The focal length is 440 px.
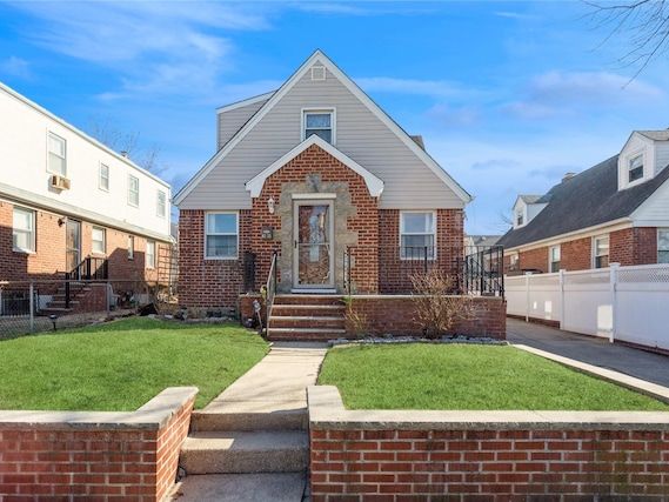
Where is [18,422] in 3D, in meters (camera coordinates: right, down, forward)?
(-2.40, 1.30, 3.24)

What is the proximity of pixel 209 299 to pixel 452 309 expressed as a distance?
6932mm

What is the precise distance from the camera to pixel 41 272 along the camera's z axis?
13.9 metres

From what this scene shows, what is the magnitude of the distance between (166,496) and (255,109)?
13280 mm

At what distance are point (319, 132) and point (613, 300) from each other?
8712mm

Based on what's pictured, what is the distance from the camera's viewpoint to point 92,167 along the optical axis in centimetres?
1729

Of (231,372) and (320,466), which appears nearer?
(320,466)

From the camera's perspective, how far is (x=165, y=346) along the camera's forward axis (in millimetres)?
6821

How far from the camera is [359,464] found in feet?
11.0

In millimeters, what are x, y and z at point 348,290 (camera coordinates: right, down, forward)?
(333, 956, 10512)

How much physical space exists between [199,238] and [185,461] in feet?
30.5

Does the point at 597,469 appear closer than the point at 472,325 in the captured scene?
Yes

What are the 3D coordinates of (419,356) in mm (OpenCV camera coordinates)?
(1228, 1539, 6425)

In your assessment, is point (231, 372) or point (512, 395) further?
point (231, 372)

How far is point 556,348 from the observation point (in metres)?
9.40

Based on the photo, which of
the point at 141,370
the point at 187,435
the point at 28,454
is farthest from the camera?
the point at 141,370

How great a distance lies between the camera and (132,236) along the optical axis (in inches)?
808

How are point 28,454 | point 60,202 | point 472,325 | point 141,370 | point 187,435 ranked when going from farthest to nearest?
point 60,202 → point 472,325 → point 141,370 → point 187,435 → point 28,454

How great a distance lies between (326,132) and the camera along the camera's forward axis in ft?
42.1

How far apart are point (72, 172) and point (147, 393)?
1449 centimetres

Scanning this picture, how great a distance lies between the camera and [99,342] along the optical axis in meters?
6.91

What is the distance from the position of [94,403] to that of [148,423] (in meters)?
1.25

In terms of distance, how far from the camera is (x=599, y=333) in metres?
11.2
